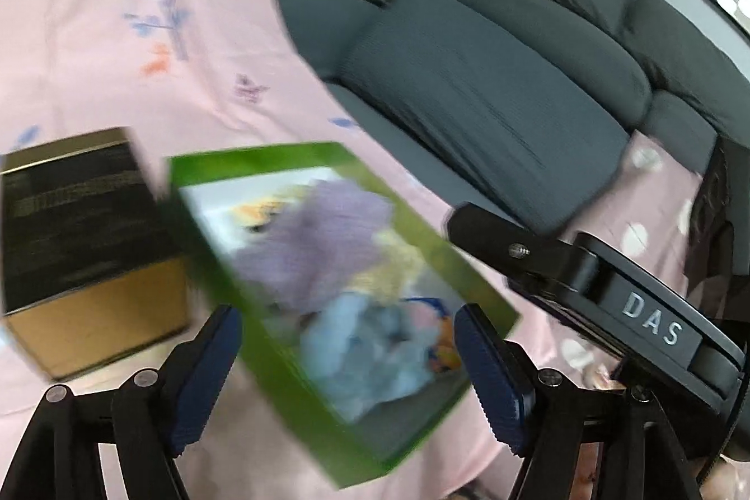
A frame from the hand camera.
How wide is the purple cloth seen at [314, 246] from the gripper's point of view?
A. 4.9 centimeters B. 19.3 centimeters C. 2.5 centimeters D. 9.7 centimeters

D

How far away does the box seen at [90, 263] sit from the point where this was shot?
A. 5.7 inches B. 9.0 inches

A

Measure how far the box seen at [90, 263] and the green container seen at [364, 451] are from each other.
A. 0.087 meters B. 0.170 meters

B

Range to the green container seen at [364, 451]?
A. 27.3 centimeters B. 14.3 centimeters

B

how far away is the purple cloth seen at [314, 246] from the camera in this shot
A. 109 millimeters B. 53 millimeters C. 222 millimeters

C

